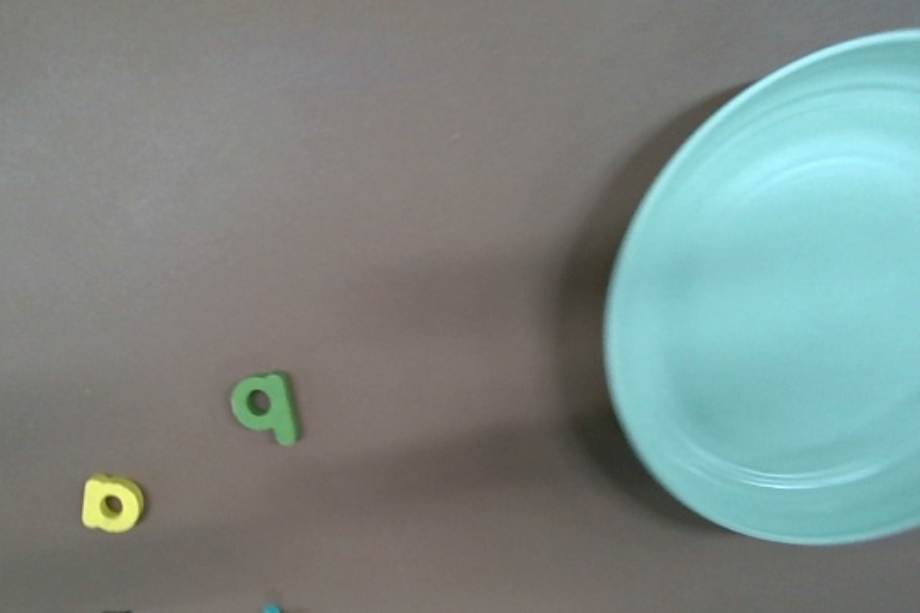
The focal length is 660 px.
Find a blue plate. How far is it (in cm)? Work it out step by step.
Pixel: (762, 311)
Edge pixels: (762, 81), (762, 537)
Span in pixels = 537 - 81 = 456 px
Physical span ≈ 18.2 cm
Depth = focal length * physical span / span in pixels = 660 * 18.2 / 456 = 26.3 cm
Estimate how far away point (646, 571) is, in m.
0.313
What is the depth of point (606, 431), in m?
0.294
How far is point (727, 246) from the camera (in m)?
0.268
